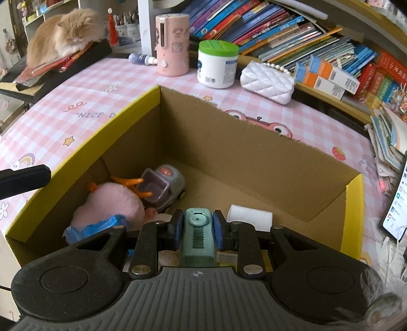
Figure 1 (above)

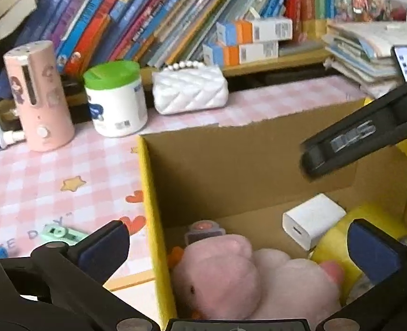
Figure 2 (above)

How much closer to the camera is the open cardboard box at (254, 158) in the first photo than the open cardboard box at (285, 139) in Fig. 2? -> 15.0 cm
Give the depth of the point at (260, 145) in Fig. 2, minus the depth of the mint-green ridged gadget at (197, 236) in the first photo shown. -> 22.7 cm
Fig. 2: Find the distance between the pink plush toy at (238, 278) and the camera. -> 19.7 cm
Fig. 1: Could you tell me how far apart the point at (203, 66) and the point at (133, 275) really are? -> 42.9 cm
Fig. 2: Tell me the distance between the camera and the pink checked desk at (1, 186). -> 47.4 cm
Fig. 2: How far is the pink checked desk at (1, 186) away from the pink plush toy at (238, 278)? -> 42.7 cm
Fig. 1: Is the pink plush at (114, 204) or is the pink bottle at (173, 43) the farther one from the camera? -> the pink bottle
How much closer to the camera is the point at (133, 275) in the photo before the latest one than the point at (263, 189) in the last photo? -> 32.1 cm
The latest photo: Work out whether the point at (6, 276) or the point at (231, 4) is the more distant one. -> the point at (231, 4)
